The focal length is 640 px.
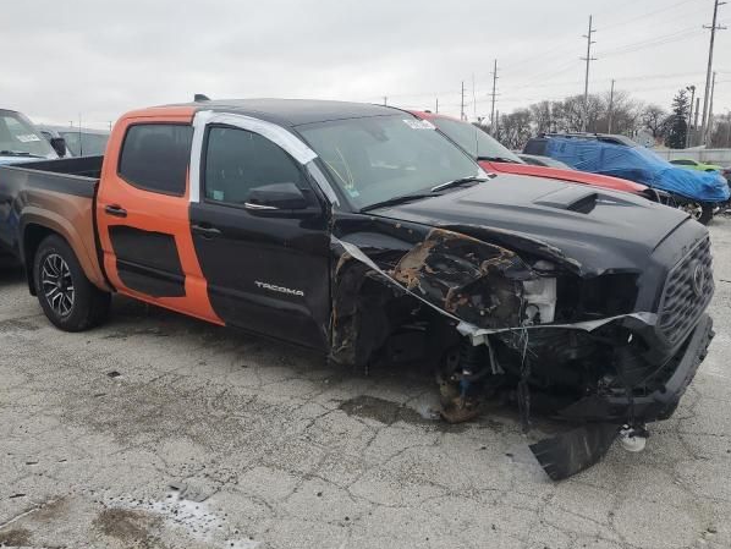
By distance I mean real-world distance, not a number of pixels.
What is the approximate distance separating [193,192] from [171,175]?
0.32 meters

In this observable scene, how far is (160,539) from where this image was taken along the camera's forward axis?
8.70ft

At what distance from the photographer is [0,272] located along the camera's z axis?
766cm

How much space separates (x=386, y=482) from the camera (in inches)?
121

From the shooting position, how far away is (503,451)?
337cm

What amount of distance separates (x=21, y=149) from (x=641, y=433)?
7.68m

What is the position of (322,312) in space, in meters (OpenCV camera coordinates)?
(-0.25, 0.21, 3.65)

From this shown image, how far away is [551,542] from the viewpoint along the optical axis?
2.64m

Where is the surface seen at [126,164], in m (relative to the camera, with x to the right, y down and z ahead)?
(-1.76, -0.81, 4.71)

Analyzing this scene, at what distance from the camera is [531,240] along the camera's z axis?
291 centimetres

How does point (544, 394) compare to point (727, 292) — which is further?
point (727, 292)

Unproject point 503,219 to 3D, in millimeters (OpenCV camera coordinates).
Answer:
(682, -273, 3191)

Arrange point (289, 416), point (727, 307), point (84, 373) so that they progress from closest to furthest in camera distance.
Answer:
1. point (289, 416)
2. point (84, 373)
3. point (727, 307)

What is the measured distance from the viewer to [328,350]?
372cm

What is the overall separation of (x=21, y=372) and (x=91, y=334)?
0.87m

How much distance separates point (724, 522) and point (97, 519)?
269 cm

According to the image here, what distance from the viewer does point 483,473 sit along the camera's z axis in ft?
10.4

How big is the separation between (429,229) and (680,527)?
5.57 feet

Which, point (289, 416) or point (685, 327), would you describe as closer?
point (685, 327)

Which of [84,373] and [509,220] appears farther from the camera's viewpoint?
[84,373]

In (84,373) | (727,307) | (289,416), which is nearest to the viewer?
(289,416)

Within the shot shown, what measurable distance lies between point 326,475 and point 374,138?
7.06 ft

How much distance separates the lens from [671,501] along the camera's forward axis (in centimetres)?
292
